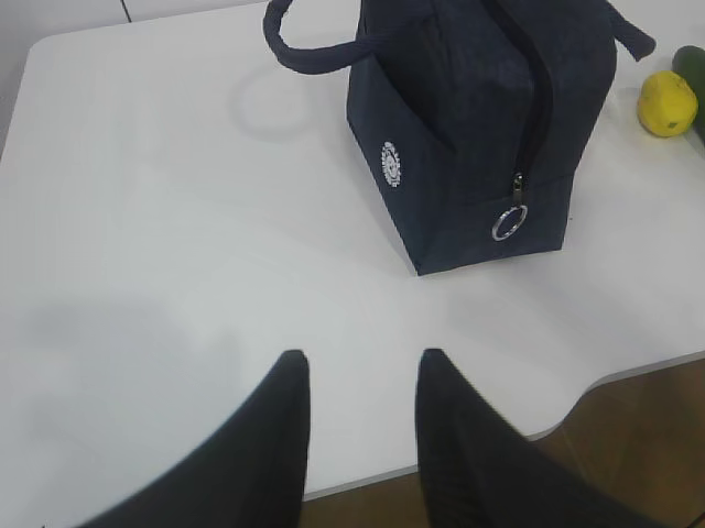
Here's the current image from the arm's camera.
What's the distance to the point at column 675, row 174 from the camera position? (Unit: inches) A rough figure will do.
Roughly 19in.
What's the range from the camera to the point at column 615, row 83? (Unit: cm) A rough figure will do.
Roughly 56cm.
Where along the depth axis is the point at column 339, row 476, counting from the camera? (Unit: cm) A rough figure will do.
Roughly 33cm.
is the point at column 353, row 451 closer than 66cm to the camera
Yes.
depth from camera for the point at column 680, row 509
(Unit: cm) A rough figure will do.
Roughly 34cm.
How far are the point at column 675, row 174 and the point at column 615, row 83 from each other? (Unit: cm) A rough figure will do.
Roughly 13cm.
